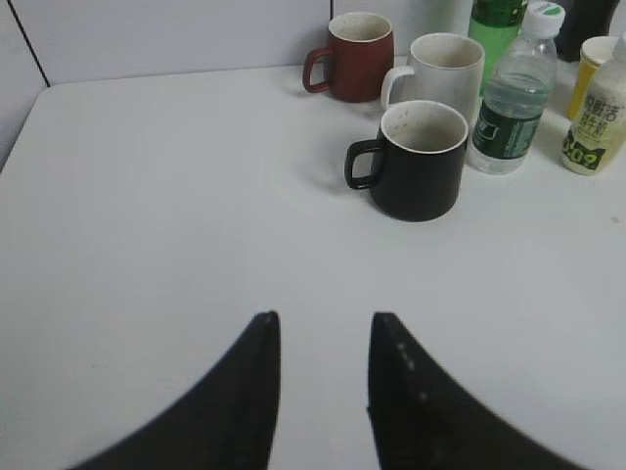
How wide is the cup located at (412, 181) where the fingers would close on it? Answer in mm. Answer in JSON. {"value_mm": 107}
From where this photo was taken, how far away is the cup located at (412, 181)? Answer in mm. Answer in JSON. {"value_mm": 445}
